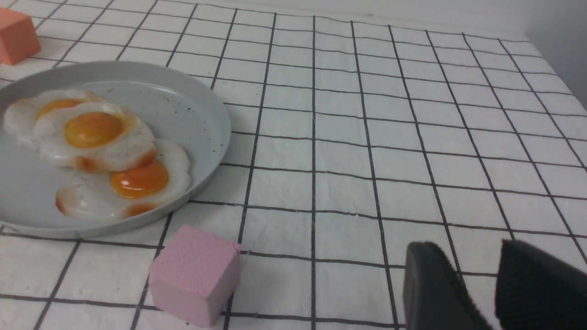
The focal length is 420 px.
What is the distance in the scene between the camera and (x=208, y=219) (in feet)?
0.908

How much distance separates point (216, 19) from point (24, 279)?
0.358 m

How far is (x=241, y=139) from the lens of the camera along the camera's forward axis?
1.118 feet

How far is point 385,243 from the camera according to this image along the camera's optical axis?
0.915ft

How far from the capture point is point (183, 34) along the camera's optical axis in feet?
1.505

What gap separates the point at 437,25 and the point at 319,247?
1.357 feet

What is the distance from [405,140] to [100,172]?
242mm

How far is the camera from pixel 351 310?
9.45 inches

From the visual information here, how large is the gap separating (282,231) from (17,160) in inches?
7.61

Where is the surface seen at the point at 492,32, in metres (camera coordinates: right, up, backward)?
(0.254, 0.188, -0.560)

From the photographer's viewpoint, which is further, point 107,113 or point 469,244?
point 107,113

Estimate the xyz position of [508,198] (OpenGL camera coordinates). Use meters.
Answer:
(0.160, -0.020, -0.324)

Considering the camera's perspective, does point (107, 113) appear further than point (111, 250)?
Yes

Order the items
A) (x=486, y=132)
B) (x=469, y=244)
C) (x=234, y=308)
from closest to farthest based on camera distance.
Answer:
(x=234, y=308) < (x=469, y=244) < (x=486, y=132)

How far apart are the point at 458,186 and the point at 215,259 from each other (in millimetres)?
205

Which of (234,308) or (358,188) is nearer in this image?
(234,308)

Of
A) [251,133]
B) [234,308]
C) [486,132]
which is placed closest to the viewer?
[234,308]

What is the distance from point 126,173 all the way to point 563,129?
39.6cm

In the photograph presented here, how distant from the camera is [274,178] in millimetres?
312

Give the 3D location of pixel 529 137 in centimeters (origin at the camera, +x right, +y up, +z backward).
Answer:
(21.1, 3.3, -38.9)

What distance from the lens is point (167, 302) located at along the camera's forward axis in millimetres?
219

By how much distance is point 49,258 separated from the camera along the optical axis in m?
0.244

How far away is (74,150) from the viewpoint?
0.283 metres
